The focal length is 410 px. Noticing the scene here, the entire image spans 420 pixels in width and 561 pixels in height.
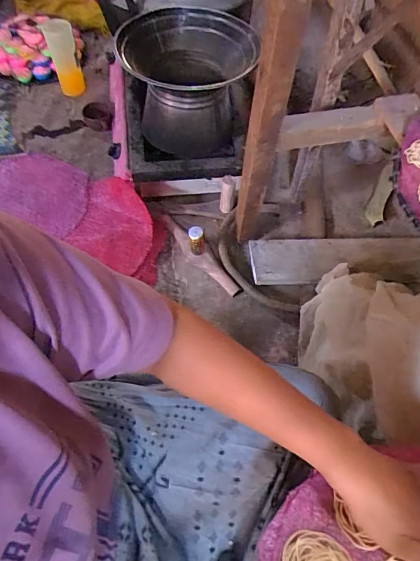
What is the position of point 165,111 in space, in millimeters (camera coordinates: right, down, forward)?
(-107, -402, 967)

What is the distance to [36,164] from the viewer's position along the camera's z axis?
120.0cm

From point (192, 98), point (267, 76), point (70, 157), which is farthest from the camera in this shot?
point (70, 157)

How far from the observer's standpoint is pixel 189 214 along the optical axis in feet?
3.625

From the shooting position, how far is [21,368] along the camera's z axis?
0.253m

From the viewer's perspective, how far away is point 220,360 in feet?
1.303

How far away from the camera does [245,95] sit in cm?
133.9

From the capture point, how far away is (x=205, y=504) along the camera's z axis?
0.484 meters

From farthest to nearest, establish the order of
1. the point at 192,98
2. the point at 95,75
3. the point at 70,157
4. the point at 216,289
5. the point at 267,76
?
the point at 95,75
the point at 70,157
the point at 216,289
the point at 192,98
the point at 267,76

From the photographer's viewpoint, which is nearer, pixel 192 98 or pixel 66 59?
pixel 192 98

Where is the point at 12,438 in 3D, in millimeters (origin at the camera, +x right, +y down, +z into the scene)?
(-120, 96, 247)

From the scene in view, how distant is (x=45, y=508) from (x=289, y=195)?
104.2 cm

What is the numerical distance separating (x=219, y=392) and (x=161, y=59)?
0.955 meters

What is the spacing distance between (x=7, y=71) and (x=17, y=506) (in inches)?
57.93

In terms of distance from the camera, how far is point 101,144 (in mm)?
1216

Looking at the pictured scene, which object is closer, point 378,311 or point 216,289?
point 378,311

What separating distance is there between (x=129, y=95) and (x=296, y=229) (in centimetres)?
60.0

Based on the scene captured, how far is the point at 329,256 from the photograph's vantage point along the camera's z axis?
106.1 centimetres

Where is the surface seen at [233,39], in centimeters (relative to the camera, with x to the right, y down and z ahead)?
(5.7, -58.3, 98.6)

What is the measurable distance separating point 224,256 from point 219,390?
664 millimetres

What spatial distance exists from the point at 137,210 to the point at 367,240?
612 mm

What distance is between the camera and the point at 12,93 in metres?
1.338

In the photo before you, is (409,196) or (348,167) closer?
(409,196)
